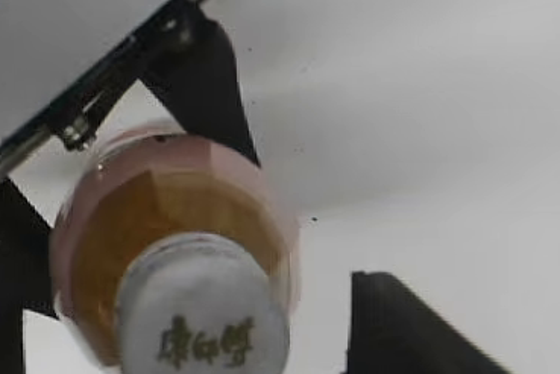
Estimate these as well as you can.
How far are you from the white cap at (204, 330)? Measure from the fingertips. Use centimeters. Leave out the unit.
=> 2.1
